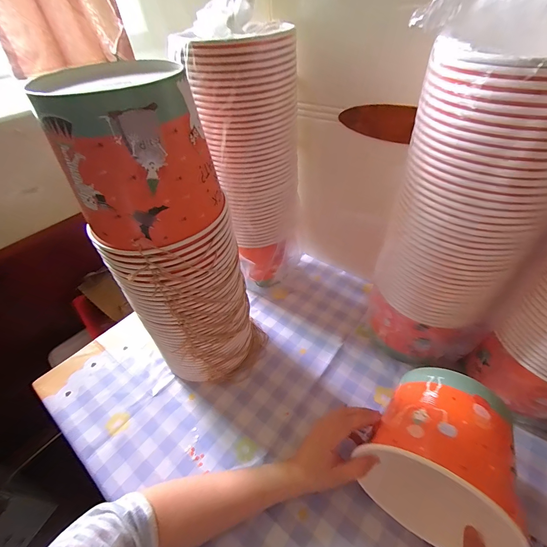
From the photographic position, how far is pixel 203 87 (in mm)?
370

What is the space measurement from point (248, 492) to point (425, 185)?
0.396 meters

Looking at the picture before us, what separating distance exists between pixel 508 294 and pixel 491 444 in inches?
7.12

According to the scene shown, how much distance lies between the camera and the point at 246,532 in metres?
0.343

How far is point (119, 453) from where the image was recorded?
0.410 m

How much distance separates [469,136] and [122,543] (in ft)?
1.653

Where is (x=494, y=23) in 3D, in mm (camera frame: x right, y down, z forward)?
(179, -202, 234)

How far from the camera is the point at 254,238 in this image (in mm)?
517

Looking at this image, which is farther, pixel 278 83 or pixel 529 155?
pixel 278 83

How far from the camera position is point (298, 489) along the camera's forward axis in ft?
1.077

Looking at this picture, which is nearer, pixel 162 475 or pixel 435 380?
pixel 435 380

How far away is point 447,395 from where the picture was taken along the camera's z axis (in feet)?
1.044

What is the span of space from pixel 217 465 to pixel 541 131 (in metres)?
0.507

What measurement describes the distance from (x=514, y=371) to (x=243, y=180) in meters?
0.458

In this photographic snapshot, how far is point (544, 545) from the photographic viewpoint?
32.1cm

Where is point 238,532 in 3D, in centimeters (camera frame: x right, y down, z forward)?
(-4.4, 32.3, 34.3)

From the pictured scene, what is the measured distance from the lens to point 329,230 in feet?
2.348

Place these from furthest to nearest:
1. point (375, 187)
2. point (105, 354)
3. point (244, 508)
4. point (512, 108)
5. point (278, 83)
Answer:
point (375, 187)
point (105, 354)
point (278, 83)
point (244, 508)
point (512, 108)

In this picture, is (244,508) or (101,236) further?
(244,508)

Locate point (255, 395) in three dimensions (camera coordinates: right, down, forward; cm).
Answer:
(-3.1, 20.4, 46.7)

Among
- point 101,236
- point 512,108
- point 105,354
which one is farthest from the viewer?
point 105,354

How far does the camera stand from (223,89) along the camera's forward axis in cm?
36.7

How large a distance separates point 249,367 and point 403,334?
264 mm
